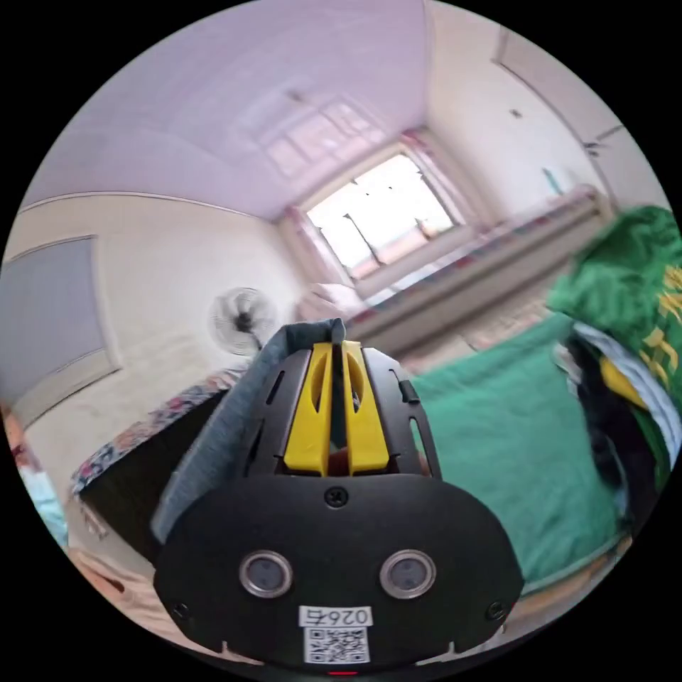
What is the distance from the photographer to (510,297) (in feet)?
5.065

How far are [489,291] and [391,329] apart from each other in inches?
41.14

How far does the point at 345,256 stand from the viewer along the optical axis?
4.460 meters

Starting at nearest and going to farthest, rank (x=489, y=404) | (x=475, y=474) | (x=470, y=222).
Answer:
(x=475, y=474)
(x=489, y=404)
(x=470, y=222)

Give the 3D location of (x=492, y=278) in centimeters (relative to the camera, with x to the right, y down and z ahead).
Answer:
(141.5, -66.5, 154.5)

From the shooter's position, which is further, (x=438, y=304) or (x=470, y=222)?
(x=470, y=222)

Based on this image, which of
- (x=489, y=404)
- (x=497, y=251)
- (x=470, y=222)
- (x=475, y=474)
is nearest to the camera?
(x=475, y=474)

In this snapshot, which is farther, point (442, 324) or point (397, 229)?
point (397, 229)

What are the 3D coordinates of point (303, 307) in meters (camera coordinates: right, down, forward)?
(-0.738, -0.738, 3.620)

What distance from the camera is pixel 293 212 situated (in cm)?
415.6

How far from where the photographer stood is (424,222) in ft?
12.421

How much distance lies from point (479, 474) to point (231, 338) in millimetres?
2038

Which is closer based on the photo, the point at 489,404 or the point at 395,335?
the point at 489,404

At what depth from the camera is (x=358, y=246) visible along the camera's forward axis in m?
4.323

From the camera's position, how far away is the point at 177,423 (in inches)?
52.51

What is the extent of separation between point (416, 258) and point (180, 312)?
4.333m

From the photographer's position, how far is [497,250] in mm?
1454

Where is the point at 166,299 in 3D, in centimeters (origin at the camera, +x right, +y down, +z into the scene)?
(-216.5, -59.4, 185.8)

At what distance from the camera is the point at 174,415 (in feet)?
4.409

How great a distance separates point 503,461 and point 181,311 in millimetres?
2992

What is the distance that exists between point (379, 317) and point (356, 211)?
3624 mm

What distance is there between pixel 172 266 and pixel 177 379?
1.593 m

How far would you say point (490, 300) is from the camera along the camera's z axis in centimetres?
160.8
